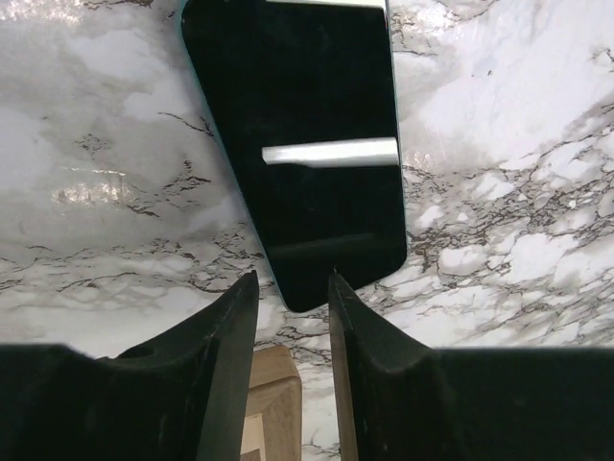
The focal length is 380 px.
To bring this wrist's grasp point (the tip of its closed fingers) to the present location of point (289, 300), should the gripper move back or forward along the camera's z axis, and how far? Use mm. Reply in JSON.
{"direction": "forward", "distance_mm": 40}

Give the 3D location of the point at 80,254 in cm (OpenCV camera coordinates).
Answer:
(-9.1, 0.7, 14.7)

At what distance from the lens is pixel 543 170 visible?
215 mm

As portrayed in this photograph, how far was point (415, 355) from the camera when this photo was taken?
0.228 feet

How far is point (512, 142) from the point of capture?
7.69 inches

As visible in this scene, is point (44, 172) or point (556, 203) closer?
point (44, 172)

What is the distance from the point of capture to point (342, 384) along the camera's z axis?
9.2 centimetres

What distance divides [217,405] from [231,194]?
0.09 meters

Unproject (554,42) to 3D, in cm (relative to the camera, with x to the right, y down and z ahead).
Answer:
(11.4, -8.9, 17.3)

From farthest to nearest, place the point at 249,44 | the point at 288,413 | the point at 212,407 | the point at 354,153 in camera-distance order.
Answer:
the point at 288,413 > the point at 354,153 > the point at 249,44 > the point at 212,407

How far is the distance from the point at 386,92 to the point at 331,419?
0.750 ft

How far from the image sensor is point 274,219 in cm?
16.2

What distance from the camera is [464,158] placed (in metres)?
0.19

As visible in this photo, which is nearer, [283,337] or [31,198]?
[31,198]

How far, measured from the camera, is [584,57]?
183 millimetres

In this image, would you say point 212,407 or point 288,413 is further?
point 288,413

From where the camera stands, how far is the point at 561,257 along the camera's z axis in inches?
10.60

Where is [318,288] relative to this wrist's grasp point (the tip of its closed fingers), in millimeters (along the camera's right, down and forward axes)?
(11, 8, 42)

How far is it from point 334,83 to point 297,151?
0.095ft

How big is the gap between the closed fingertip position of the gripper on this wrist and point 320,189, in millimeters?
42

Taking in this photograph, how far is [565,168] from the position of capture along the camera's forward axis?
0.722 ft

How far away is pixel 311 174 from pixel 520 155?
12.3 cm

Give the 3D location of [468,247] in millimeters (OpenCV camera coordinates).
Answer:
(96, 7, 226)

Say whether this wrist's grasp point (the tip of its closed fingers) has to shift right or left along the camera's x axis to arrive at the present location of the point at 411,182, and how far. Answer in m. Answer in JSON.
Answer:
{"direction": "right", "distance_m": 0.057}

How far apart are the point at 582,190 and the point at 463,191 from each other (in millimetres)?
98

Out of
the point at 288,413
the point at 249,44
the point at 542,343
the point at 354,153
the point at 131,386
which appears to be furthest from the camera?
the point at 542,343

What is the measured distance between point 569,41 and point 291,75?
0.14m
